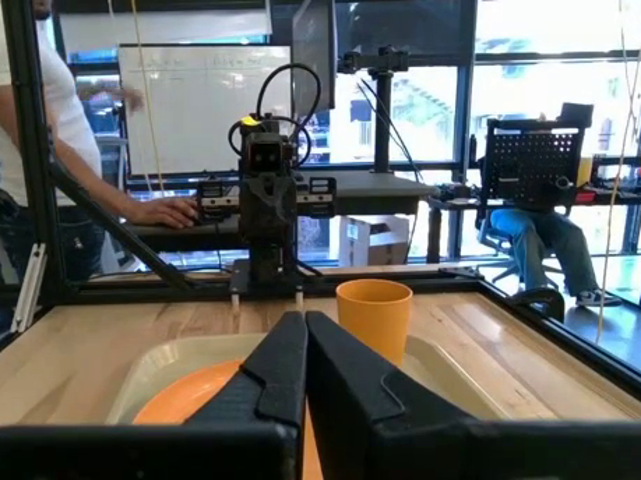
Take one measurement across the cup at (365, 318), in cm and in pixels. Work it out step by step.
Physical size ≈ 6.8 cm
Edge pixels: (338, 315), (407, 325)
Size in pixels = √((407 - 338)² + (325 - 315)²) = 70 px
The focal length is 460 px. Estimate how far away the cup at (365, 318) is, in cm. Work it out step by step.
Distance from the camera = focal length · physical size / size in pixels = 460 · 6.8 / 70 = 44.7 cm
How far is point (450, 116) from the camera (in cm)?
353.5
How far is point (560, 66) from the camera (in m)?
3.470
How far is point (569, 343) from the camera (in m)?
0.570
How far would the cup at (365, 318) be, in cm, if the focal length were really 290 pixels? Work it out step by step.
Distance from the camera = focal length · physical size / size in pixels = 290 · 6.8 / 70 = 28.2 cm
